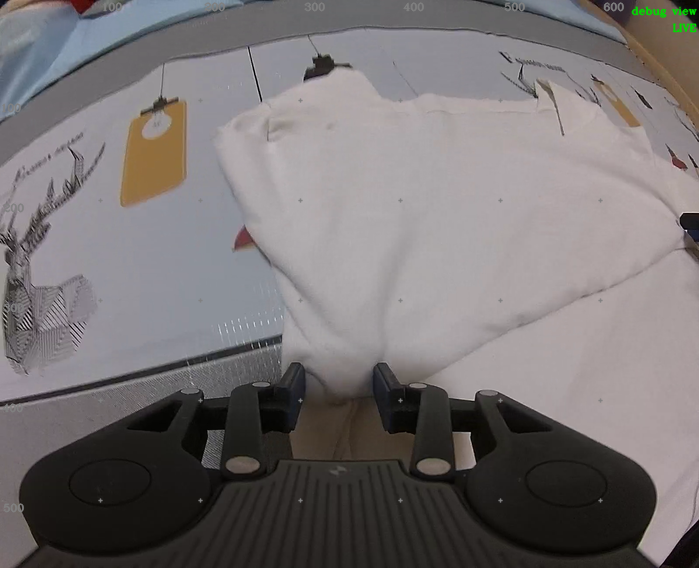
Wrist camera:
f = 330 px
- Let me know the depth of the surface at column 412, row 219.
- About 19.4cm.
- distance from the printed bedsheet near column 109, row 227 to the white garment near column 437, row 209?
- About 23.2cm.
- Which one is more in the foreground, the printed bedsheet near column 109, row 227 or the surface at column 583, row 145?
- The printed bedsheet near column 109, row 227.
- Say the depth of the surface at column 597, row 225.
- About 20.9cm.
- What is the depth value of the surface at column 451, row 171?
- About 21.5cm.
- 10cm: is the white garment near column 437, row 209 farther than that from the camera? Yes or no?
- Yes.
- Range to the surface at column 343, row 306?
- About 17.1cm.
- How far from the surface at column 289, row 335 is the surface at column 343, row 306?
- About 3.3cm.
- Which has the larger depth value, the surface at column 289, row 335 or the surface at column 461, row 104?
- The surface at column 461, row 104.
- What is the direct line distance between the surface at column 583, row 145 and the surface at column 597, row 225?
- About 10.5cm.
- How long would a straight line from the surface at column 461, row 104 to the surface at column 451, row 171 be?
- About 9.1cm.
